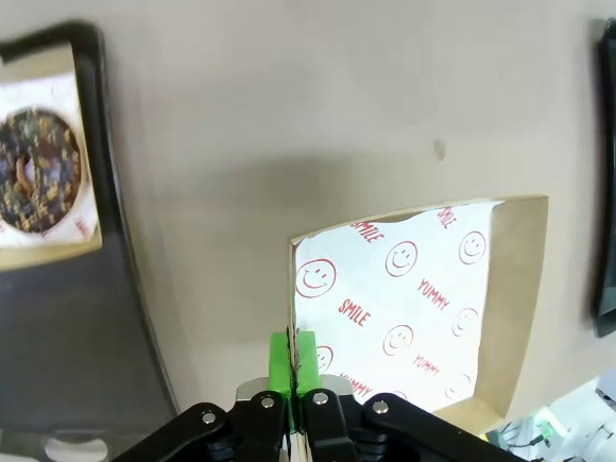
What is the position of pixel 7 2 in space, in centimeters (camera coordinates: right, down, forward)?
(-25.5, -19.7, 21.1)

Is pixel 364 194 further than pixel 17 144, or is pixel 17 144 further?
pixel 364 194

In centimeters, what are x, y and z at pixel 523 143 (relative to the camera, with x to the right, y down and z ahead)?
(20.5, -8.4, 32.2)

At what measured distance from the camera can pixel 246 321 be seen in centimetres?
31.7

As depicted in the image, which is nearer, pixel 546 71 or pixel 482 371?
pixel 482 371

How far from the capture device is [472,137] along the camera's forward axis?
311mm

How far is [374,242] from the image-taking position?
0.159 meters

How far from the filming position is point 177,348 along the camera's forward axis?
312mm

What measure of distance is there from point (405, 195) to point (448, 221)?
0.149 m

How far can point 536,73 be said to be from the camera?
1.008 ft

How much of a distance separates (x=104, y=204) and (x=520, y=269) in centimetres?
28.4

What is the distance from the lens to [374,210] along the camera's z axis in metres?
0.312

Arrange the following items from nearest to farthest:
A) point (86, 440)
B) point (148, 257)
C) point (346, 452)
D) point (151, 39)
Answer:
point (346, 452) → point (151, 39) → point (148, 257) → point (86, 440)

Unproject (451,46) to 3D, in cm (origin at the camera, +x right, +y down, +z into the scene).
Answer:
(12.4, -15.8, 28.8)

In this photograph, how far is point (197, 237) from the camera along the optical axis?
11.50 inches

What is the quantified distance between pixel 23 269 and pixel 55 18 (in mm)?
213

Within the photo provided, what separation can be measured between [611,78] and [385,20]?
26.7cm

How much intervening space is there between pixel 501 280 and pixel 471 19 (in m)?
0.241

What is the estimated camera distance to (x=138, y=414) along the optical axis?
0.320m

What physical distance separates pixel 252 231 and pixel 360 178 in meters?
0.095

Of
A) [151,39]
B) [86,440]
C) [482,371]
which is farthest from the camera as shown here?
[86,440]

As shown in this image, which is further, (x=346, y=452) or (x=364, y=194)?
(x=364, y=194)

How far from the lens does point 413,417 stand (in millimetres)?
89
